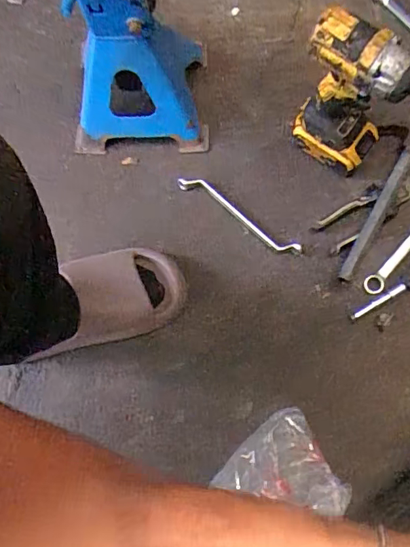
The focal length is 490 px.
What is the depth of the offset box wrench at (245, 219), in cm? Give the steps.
Opposite edges: (182, 178), (298, 254)
Real size across the line of sight ≈ 20.5 cm
Size in pixels = √((298 - 182)² + (254 - 178)²) = 139 px
Distance from the camera = focal length × real size / size in pixels = 490 × 20.5 / 139 = 72.3 cm
